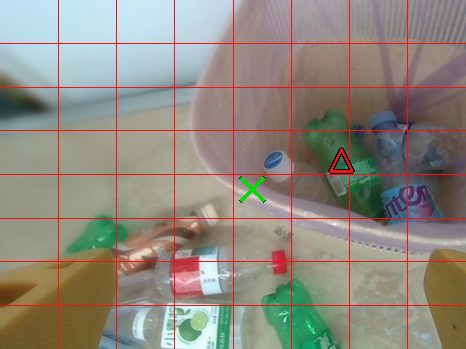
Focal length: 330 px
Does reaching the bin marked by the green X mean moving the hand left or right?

left

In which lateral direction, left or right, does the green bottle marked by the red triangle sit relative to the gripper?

right

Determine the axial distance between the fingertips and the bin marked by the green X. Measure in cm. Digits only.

10.5

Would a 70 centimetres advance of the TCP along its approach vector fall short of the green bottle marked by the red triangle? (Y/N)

N.

